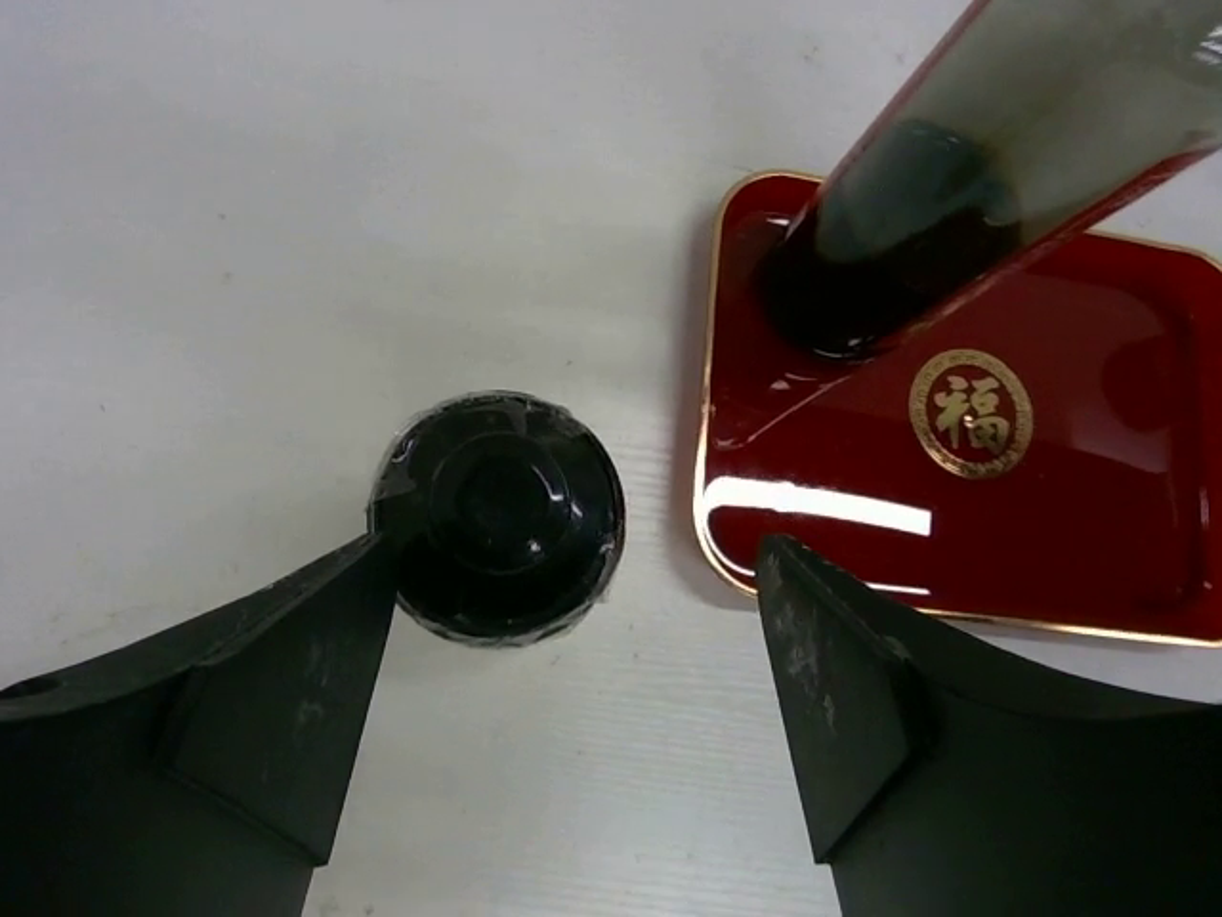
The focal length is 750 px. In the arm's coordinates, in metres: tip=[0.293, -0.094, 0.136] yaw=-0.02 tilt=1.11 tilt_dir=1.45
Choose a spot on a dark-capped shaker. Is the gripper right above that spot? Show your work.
Dark-capped shaker: pixel (497, 512)
Going straight down, the gripper lands at: (573, 552)
Gap right in the picture ≈ -0.016 m
Gap up in the picture ≈ 0.008 m
Picture right, in the arm's axes = (cos(yaw), sin(yaw)) = (cos(-0.02), sin(-0.02)) = (1.000, -0.020)
Picture up, in the arm's axes = (-sin(yaw), cos(yaw)) = (0.020, 1.000)
Move = gap right × picture right + gap up × picture up = -0.016 × (1.000, -0.020) + 0.008 × (0.020, 1.000) = (-0.016, 0.008) m
Goal = tip + move = (0.293, -0.094) + (-0.016, 0.008) = (0.277, -0.086) m
Length of the move = √((-0.016)² + 0.008²) = 0.018 m
Lined up (within 0.02 m)? 0.018 < 0.02, so yes
